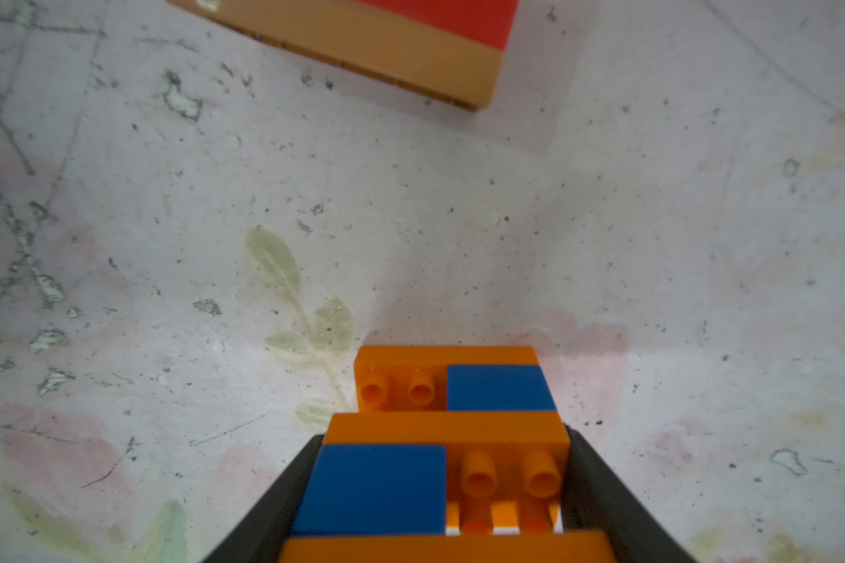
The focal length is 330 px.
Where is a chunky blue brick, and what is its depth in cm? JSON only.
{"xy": [375, 491], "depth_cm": 7.2}
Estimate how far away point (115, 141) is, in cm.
10.0
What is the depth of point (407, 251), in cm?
10.9
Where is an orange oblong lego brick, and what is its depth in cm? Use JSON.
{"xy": [579, 545], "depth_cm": 6.0}
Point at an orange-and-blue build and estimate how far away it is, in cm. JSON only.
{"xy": [450, 450], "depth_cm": 8.3}
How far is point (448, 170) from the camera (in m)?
0.099
